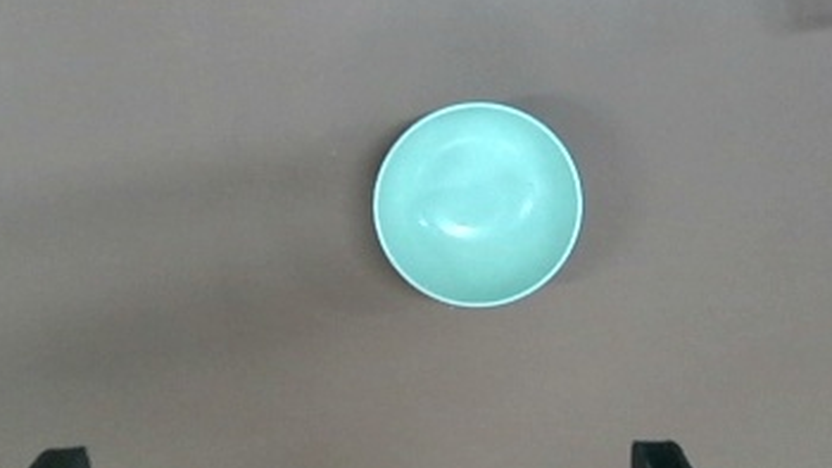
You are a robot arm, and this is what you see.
Test: the green bowl width greater than 330 mm? Reply YES or NO. -> NO.
Say the depth of the green bowl. A rough figure will do. -> 635 mm.
